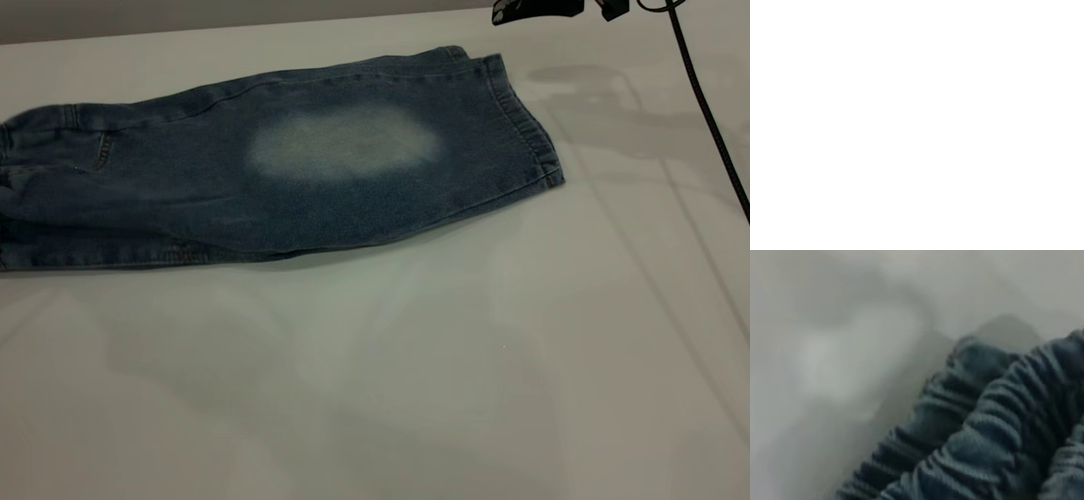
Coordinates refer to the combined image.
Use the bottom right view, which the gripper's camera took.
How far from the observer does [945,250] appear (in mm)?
202

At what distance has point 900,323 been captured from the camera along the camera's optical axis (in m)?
0.196

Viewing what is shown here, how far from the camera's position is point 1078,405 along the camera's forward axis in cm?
16.9

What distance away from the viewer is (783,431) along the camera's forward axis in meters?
0.181

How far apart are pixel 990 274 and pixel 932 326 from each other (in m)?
0.030

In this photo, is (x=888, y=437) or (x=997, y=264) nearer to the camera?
(x=888, y=437)

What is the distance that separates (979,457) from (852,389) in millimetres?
54

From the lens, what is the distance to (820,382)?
0.185 metres

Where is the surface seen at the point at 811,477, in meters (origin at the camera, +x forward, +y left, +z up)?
(0.184, 0.034, -0.033)

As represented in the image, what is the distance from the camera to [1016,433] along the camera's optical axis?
0.524 ft

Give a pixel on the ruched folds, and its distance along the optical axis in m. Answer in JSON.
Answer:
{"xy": [1008, 437], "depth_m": 0.158}

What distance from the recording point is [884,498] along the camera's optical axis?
0.509ft

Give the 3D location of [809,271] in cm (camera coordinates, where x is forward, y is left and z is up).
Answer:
(18.4, 3.3, 3.2)

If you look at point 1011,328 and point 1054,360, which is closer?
point 1054,360

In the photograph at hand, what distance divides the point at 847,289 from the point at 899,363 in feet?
0.097

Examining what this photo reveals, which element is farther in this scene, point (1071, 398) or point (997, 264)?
point (997, 264)

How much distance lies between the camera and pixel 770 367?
0.180 m

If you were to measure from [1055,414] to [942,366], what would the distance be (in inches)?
1.92
